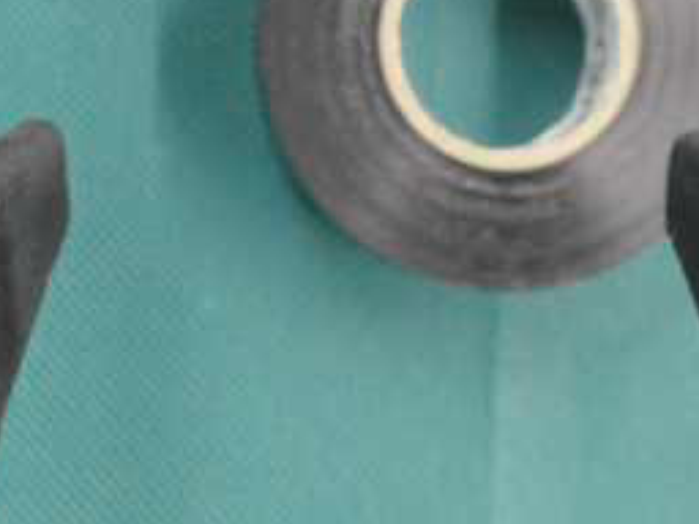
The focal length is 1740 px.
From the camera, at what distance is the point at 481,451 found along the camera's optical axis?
264 millimetres

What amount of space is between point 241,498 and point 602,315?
6.0 centimetres

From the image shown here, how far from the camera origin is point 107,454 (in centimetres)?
25.7

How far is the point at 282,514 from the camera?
0.854ft

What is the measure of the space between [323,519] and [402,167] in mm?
55

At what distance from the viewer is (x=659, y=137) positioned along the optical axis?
0.247 m

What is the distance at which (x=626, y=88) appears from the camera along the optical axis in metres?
0.246

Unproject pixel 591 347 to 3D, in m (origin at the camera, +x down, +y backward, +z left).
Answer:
(0.013, -0.265, -0.036)

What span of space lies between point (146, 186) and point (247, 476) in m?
0.045

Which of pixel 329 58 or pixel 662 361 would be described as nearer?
pixel 329 58

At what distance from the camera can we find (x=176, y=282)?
10.14 inches

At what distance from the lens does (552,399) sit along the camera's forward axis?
265 millimetres

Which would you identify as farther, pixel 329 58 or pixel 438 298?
pixel 438 298

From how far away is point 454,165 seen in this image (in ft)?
0.801

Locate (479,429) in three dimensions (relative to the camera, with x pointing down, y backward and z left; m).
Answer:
(0.025, -0.263, -0.019)

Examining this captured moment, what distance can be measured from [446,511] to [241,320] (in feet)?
0.137

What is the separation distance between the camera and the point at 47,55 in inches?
10.01

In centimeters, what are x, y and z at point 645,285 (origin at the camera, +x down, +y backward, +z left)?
(0.3, -26.6, -4.5)

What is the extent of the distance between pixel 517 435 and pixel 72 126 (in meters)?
0.081

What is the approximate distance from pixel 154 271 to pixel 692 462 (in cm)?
8.6
